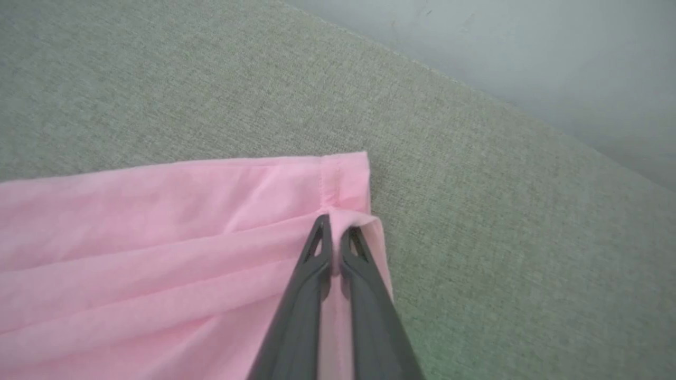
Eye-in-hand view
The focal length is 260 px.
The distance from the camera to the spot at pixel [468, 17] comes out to 214mm.
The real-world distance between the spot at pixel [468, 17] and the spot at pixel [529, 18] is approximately 46mm.
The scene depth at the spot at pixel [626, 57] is 188mm.
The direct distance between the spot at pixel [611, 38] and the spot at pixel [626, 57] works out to 22mm.
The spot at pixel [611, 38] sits 182mm from the camera.
